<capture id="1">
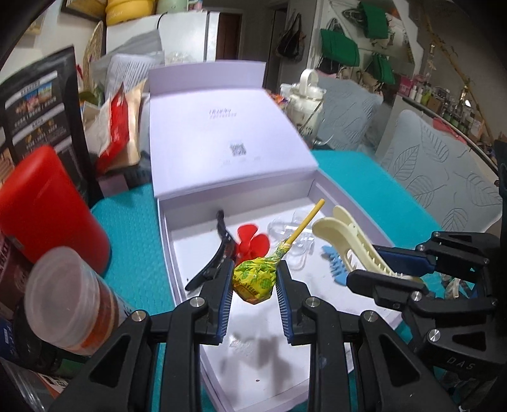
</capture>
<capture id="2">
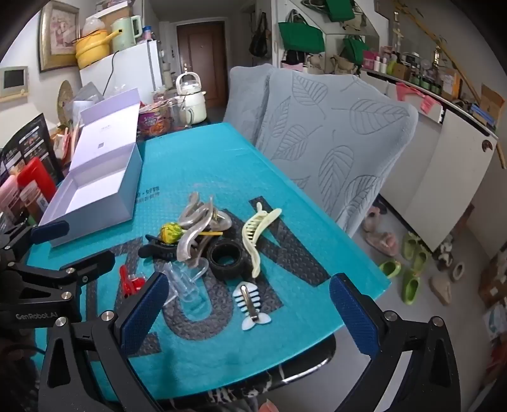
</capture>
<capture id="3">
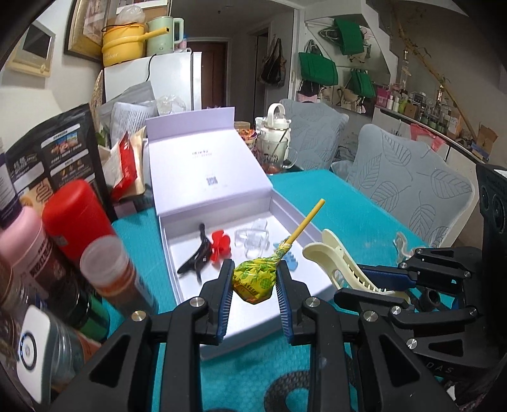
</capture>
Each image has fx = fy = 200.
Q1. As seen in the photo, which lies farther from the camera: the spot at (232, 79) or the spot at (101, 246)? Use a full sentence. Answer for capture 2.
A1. Of the two, the spot at (232, 79) and the spot at (101, 246), the farther is the spot at (232, 79).

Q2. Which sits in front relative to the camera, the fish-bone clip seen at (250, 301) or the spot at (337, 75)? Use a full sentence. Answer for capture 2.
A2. Between the fish-bone clip seen at (250, 301) and the spot at (337, 75), the one closer to the camera is the fish-bone clip seen at (250, 301).

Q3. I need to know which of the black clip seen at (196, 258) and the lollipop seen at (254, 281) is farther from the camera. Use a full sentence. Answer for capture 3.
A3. Out of the black clip seen at (196, 258) and the lollipop seen at (254, 281), the one further from the camera is the black clip.

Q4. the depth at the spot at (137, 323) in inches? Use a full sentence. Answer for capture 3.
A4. Seen from the camera, the spot at (137, 323) lies at a depth of 2.3 inches.

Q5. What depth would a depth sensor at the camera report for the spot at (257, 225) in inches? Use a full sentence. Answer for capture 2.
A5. The camera is separated from the spot at (257, 225) by 9.8 inches.

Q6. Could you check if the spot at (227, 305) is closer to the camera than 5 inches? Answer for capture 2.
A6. Nope

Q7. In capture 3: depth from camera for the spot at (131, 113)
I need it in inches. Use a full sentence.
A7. From the look of it, the spot at (131, 113) is 15.5 inches from the camera.

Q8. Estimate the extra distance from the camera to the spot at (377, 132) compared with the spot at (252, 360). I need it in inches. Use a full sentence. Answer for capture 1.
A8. Subtracting the depth of the spot at (252, 360) from that of the spot at (377, 132) gives 53.6 inches.

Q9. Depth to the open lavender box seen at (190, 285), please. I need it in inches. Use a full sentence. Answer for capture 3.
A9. Measured from the camera, the open lavender box seen at (190, 285) is 10.2 inches away.

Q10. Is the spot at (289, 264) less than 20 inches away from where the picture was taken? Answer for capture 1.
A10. Yep

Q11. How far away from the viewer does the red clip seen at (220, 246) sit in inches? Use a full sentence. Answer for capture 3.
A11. Looking through the camera, the red clip seen at (220, 246) is about 11.3 inches away.

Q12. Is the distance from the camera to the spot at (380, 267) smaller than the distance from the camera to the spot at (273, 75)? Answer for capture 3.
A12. Yep

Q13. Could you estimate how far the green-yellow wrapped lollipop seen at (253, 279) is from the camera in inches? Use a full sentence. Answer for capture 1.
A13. The green-yellow wrapped lollipop seen at (253, 279) sits 3.9 inches from the camera.

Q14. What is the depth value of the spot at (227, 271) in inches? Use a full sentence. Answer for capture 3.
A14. The spot at (227, 271) has a depth from the camera of 4.0 inches.

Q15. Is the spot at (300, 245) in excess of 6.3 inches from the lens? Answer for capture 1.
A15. Yep

